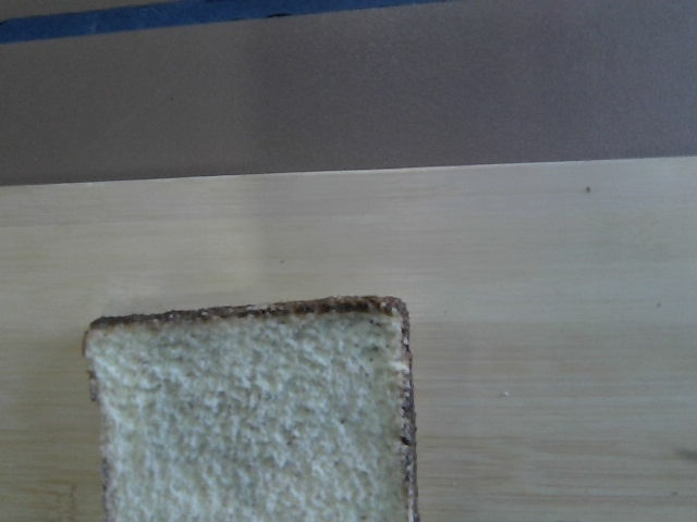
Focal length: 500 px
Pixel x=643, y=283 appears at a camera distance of 0.170 metres.
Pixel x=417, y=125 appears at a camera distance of 0.191 metres.
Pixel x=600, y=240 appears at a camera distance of 0.172 metres.
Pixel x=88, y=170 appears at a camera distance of 0.203 metres.
